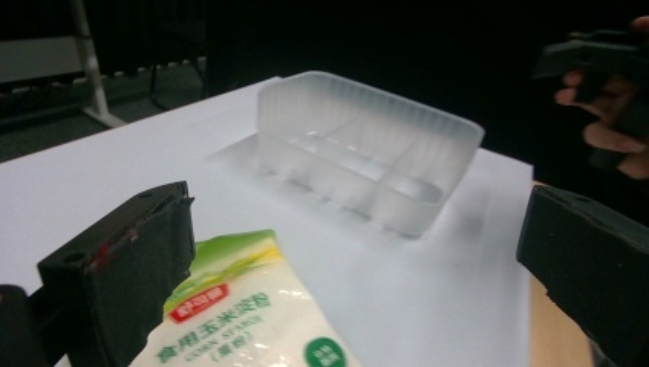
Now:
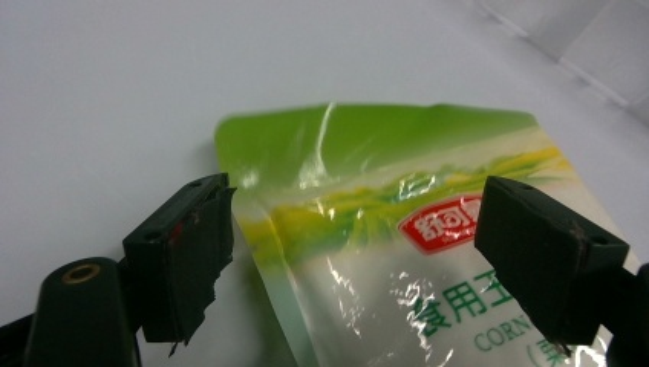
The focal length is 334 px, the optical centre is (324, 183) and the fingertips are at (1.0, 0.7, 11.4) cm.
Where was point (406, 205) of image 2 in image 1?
[177, 301]
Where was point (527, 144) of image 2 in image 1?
[256, 249]
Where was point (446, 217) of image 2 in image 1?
[195, 302]
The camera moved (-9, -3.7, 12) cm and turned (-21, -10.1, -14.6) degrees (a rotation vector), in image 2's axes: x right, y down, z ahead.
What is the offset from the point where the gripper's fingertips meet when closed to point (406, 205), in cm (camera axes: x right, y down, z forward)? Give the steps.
Match in image 1: (177, 301)
Lens distortion: small
With the camera's turn undone = (177, 301) rotated by (21, 10.1, 14.6) degrees = (240, 143)
Parallax in x = 240 - 406 = -166 px
Pixels from centre = 240 - 324 = -84 px
Depth = (focal length × move right - pixels from centre × move ahead) / parallax = (334 × (-9) - (-84) × 12) / (-166) = (-3006 - (-1008)) / (-166) = -1998 / (-166) = 12.0 cm
Right of the camera = (x - centre x) × depth / focal length = (406 - 324) × 12.0 / 334 = 2.9 cm
Down from the camera = (y - centre y) × depth / focal length = (205 - 183) × 12.0 / 334 = 0.8 cm
From the fingertips = (right, down, depth) - fingertips = (2.9, 0.8, 12.0) - (1.0, 0.7, 11.4) = (1.9, 0.1, 0.6) cm
Is that point where the fingertips would close? maybe
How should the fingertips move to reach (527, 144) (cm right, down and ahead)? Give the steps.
Match in image 1: (256, 249)
Lens distortion: small
With the camera's turn undone = (256, 249) rotated by (21, 10.1, 14.6) degrees = (317, 115)
Parallax in x = 317 - 527 = -210 px
Pixels from centre = 317 - 324 = -7 px
Depth = (focal length × move right - pixels from centre × move ahead) / parallax = (334 × (-9) - (-7) × 12) / (-210) = (-3006 - (-84)) / (-210) = -2922 / (-210) = 13.9 cm
Right of the camera = (x - centre x) × depth / focal length = (527 - 324) × 13.9 / 334 = 8.4 cm
Down from the camera = (y - centre y) × depth / focal length = (144 - 183) × 13.9 / 334 = -1.6 cm
From the fingertips = (right, down, depth) - fingertips = (8.4, -1.6, 13.9) - (1.0, 0.7, 11.4) = (7.4, -2.3, 2.5) cm
Is that point where the fingertips would close? no
